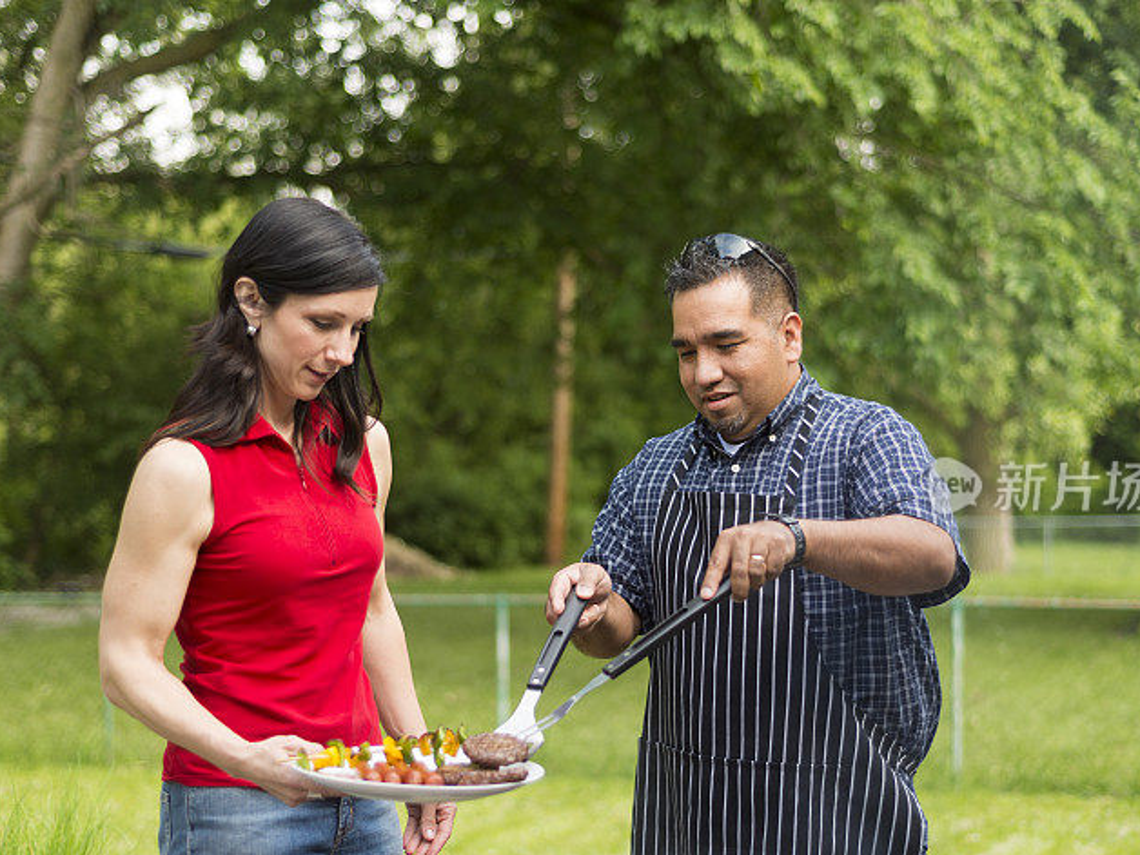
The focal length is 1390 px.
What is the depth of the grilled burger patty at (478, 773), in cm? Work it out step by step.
Opposite edges: (440, 774), (528, 774)
Physical span ≈ 11.3 cm
Apparent span = 528 - 440 = 88 px
Depth = focal length × physical span / apparent span = 1390 × 11.3 / 88 = 178.5 cm
